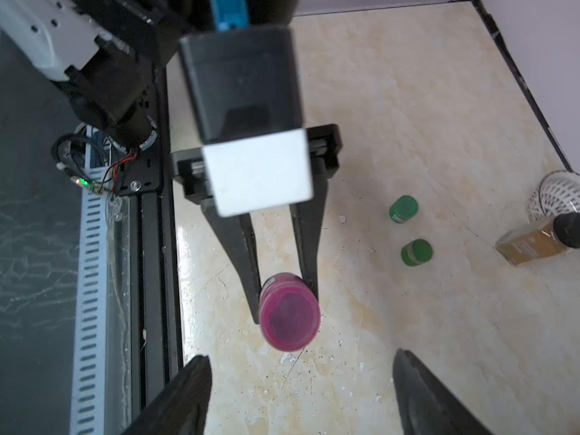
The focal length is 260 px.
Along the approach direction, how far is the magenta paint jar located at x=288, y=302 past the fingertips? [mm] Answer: 43
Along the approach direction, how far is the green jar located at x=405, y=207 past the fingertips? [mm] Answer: 301
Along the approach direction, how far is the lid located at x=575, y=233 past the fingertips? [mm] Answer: 222
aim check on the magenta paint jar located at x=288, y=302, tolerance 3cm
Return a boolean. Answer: true
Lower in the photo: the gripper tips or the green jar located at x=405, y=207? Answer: the gripper tips
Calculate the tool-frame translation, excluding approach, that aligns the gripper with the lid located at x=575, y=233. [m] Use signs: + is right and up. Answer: [+0.343, -0.069]
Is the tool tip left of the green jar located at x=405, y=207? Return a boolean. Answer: true
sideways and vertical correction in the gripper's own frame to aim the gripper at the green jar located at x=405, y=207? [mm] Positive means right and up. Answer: [+158, -71]
